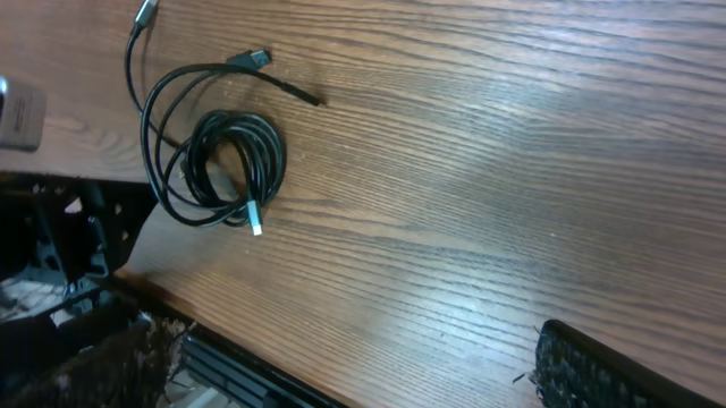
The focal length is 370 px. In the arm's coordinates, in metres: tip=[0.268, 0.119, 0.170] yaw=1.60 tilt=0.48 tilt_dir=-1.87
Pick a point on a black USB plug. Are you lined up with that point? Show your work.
Black USB plug: pixel (251, 60)
Going straight down, the gripper lands at: (478, 189)
Gap right in the image ≈ -0.190 m
Gap up in the image ≈ 0.089 m
Image right, in the arm's axes = (cos(yaw), sin(yaw)) = (cos(1.60), sin(1.60)) = (-0.029, 1.000)
Image up, in the arm's axes = (-sin(yaw), cos(yaw)) = (-1.000, -0.029)
Move = gap right × image right + gap up × image up = -0.190 × (-0.029, 1.000) + 0.089 × (-1.000, -0.029) = (-0.083, -0.193) m
Goal = tip + move = (0.268, 0.119) + (-0.083, -0.193) = (0.185, -0.074) m
Distance to move = √((-0.083)² + (-0.193)²) = 0.210 m
Lined up (within 0.02 m)? 0.210 ≥ 0.02, so no
